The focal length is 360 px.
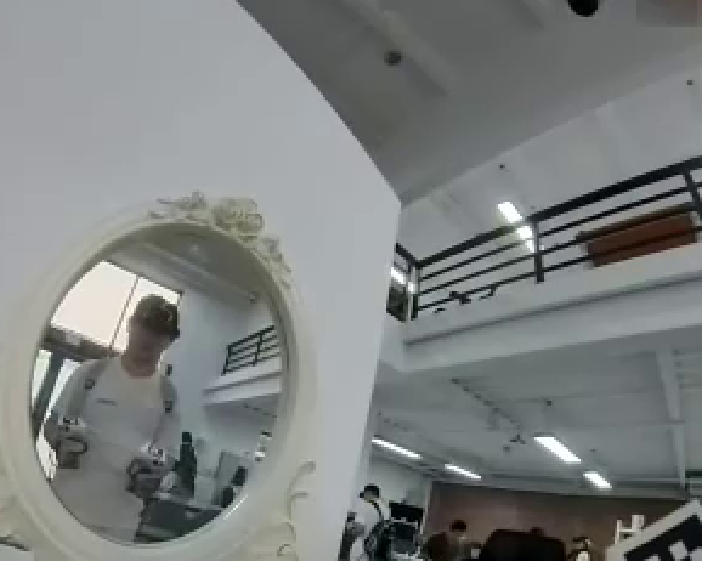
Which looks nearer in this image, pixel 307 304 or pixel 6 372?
pixel 6 372

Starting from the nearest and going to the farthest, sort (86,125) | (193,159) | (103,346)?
(103,346), (86,125), (193,159)

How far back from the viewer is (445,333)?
323.3cm

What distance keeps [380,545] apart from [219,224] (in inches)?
149.21

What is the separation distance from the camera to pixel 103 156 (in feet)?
1.896

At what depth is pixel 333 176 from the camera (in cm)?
103.7

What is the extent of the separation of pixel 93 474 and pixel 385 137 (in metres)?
4.886

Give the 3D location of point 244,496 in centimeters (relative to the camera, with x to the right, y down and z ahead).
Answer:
(-18.1, 37.7, 54.9)

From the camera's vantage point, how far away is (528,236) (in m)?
3.312

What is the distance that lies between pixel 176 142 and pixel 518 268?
10.182 feet

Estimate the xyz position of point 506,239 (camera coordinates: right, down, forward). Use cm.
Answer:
(144.1, -42.5, 356.0)

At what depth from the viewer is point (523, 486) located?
4744 millimetres

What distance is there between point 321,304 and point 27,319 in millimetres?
585

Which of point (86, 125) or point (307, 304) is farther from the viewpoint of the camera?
point (307, 304)

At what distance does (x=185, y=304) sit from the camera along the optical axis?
61.8 cm

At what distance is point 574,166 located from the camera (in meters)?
4.436

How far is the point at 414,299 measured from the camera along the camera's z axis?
12.452 feet

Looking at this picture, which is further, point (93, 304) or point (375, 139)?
point (375, 139)

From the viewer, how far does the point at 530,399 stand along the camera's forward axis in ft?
12.679

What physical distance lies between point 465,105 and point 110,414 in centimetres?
468.2

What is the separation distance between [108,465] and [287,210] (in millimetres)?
650

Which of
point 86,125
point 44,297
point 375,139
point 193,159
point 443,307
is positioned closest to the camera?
point 44,297

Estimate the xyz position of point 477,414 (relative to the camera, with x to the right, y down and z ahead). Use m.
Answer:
(1.586, 1.527, 4.273)
